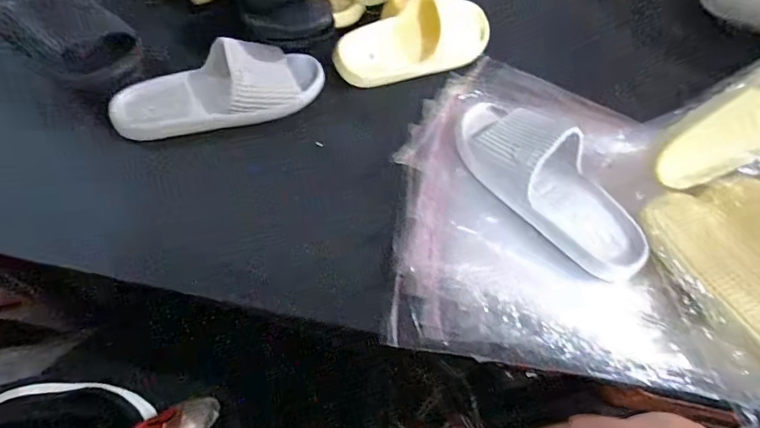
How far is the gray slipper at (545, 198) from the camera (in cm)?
45.4
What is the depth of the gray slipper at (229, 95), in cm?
51.7
